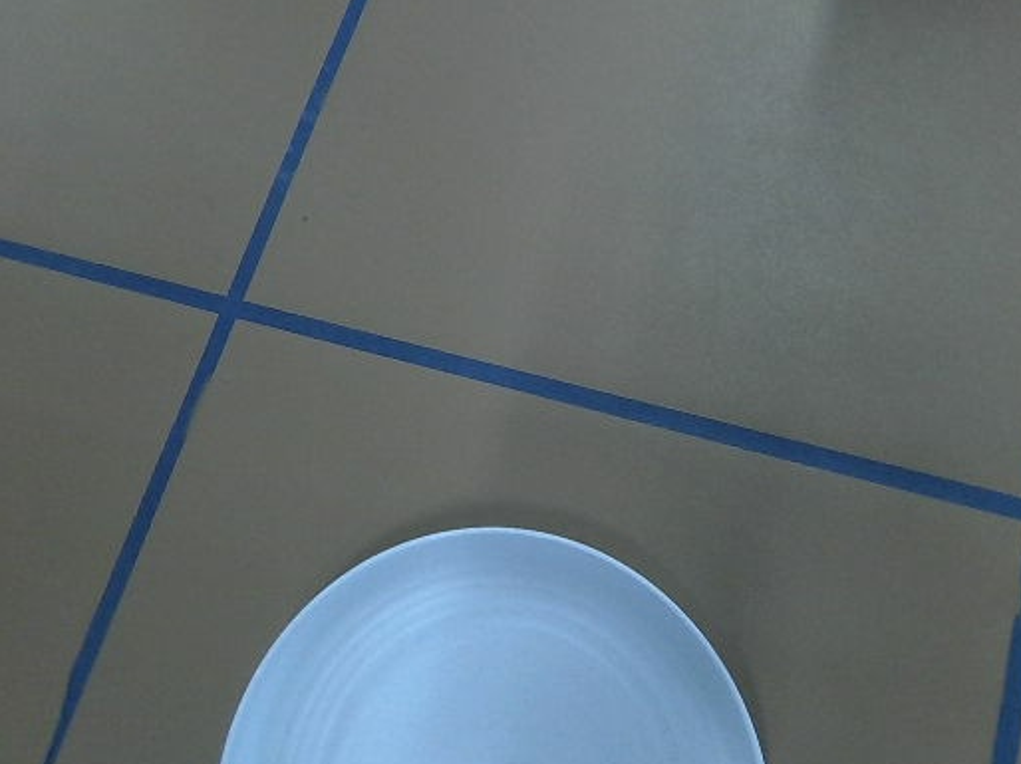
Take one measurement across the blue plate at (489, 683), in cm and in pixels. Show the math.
Actual size ~ 20.8 cm
Opposite edges: (251, 684), (731, 684)
Size in the image = 731 - 251 = 480 px
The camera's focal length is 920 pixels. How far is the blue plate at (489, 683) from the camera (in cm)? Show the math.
Depth = focal length * actual size / size in the image = 920 * 20.8 / 480 = 39.9 cm
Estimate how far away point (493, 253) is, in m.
0.473
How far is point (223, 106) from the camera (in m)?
0.519
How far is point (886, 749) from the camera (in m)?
0.389
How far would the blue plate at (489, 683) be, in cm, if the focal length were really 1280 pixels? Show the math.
Depth = focal length * actual size / size in the image = 1280 * 20.8 / 480 = 55.5 cm
